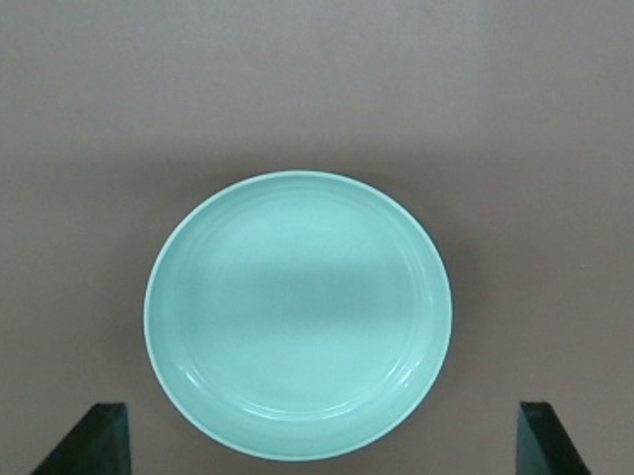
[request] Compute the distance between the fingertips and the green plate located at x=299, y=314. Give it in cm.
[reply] Around 29 cm
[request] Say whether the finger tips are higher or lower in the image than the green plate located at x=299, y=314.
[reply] Lower
